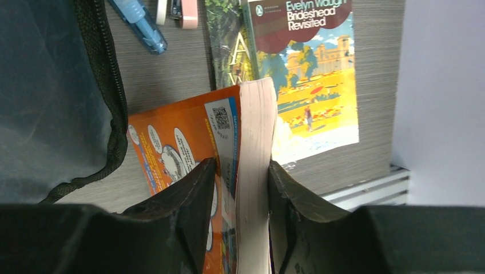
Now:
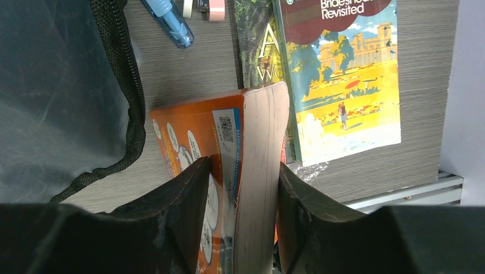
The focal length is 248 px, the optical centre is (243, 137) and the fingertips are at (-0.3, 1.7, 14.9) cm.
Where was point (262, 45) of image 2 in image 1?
[234, 52]
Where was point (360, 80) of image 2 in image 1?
[323, 86]
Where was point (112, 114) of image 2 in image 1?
[95, 126]
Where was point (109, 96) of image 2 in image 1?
[92, 109]
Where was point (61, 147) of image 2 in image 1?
[44, 160]
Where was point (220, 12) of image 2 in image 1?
[193, 20]
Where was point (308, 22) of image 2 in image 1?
[276, 33]
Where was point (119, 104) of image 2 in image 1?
[101, 116]
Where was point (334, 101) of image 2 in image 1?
[301, 106]
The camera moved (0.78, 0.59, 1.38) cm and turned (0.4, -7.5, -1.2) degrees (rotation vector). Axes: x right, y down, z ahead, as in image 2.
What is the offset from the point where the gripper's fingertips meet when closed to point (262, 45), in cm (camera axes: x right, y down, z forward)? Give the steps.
Same point in image 1: (234, 52)
Lens distortion: small
Without the rotation = (234, 52) rotated by (-0.4, 7.5, 1.2) degrees = (268, 54)
Parallax in y = 54 - 45 = 9 px, too small to triangulate
Depth: about 27.2 cm
Right of the camera = (x - centre x) * depth / focal length = (262 - 243) * 27.2 / 248 = 2.1 cm
Down from the camera = (y - centre y) * depth / focal length = (45 - 137) * 27.2 / 248 = -10.1 cm
Offset = (right, down, depth) - fingertips = (2.1, -10.1, 27.2) - (-0.3, 1.7, 14.9) = (2.4, -11.8, 12.3) cm
Would closing now pinch that exact spot? no
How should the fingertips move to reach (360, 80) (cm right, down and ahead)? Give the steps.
Same point in image 1: (323, 86)
Lens distortion: small
Without the rotation = (323, 86) rotated by (-0.4, 7.5, 1.2) degrees = (362, 87)
Parallax in y = 87 - 80 = 7 px, too small to triangulate
Depth: about 27.9 cm
Right of the camera: about 13.2 cm
Down from the camera: about -6.6 cm
Offset = (right, down, depth) - fingertips = (13.2, -6.6, 27.9) - (-0.3, 1.7, 14.9) = (13.5, -8.3, 13.0) cm
Would closing now pinch that exact spot? no
